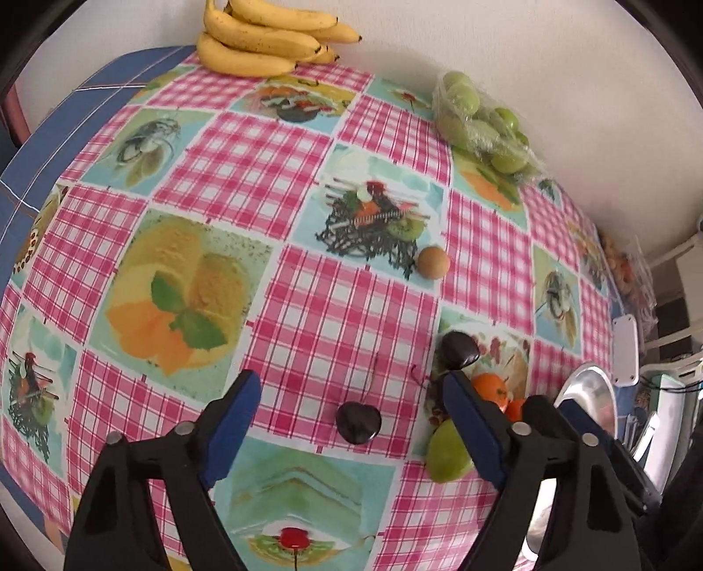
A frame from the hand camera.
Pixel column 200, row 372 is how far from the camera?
About 0.146 metres
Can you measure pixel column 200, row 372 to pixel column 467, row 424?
About 0.150 metres
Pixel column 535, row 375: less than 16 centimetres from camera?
No
